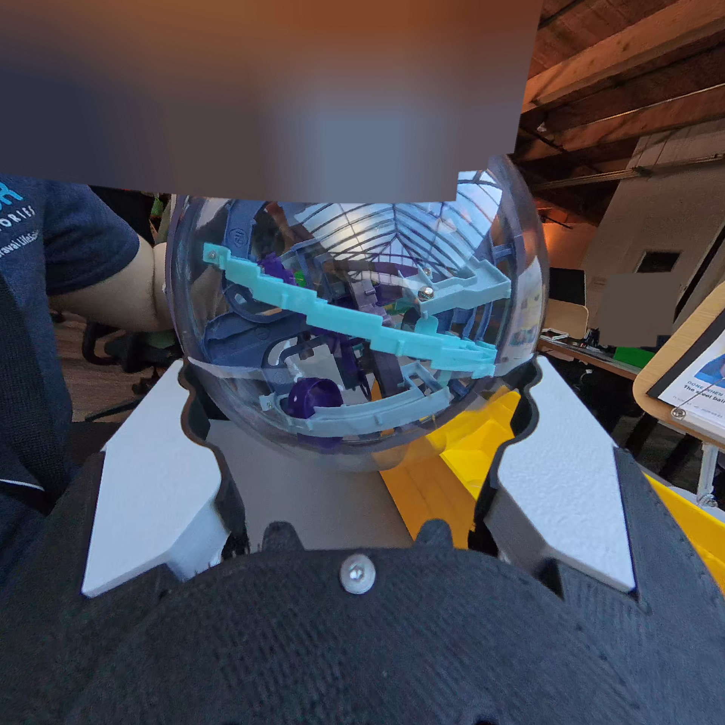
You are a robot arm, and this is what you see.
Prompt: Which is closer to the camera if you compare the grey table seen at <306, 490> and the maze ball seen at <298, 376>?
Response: the maze ball

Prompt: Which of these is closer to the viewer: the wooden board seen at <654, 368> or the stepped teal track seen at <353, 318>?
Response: the stepped teal track

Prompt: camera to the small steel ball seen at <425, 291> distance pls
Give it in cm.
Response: approximately 9.6 cm

